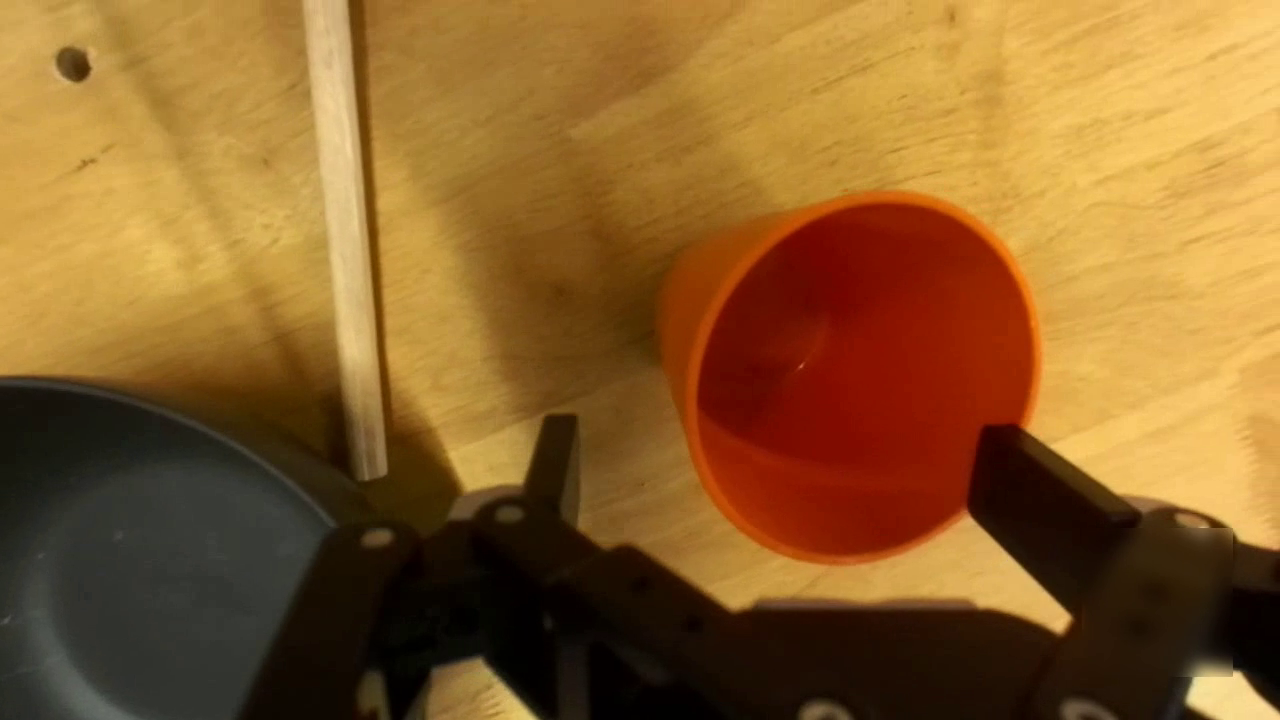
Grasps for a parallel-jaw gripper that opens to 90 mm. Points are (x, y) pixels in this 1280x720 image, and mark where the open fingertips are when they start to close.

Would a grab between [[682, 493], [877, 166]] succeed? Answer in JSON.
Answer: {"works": true}

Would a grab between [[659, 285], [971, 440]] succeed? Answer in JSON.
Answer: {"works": true}

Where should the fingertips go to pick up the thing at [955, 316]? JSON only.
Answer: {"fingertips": [[688, 244], [958, 477]]}

